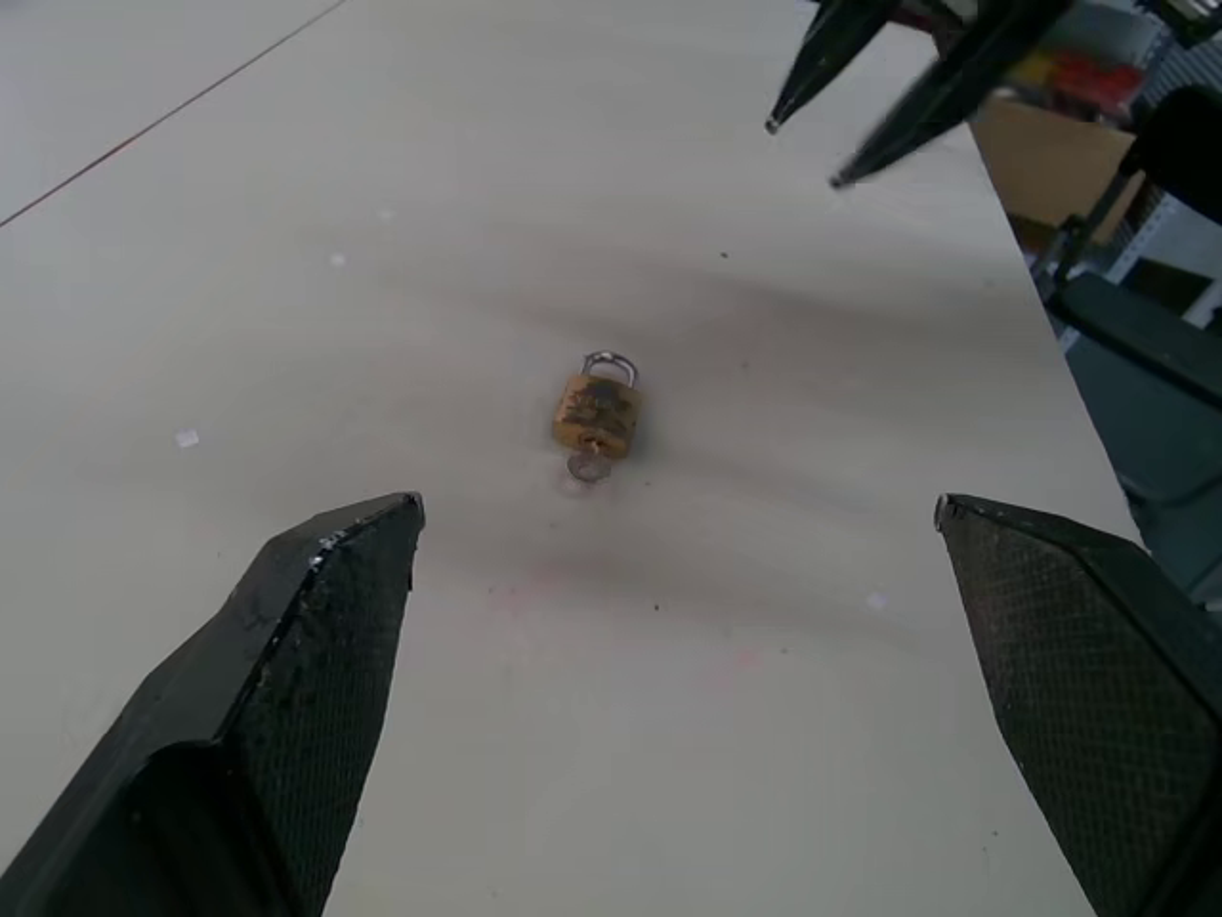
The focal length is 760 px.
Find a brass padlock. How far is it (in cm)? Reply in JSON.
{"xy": [596, 415], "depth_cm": 21.1}
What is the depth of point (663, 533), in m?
0.198
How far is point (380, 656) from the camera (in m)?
0.085
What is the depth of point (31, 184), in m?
0.250
